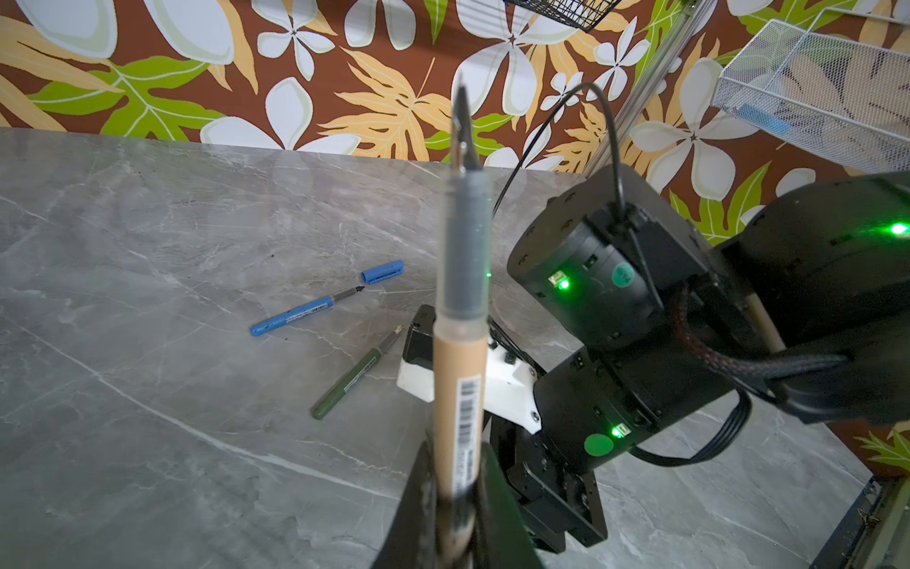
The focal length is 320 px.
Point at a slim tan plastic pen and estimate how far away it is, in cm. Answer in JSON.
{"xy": [460, 368], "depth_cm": 6.2}
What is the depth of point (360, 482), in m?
0.263
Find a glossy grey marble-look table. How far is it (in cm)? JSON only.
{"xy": [148, 394], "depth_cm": 25.6}
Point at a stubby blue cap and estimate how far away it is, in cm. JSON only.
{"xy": [382, 271], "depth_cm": 40.2}
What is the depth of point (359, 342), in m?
0.340
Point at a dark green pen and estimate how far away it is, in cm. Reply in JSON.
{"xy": [354, 378], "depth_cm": 30.8}
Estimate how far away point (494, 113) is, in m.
0.629
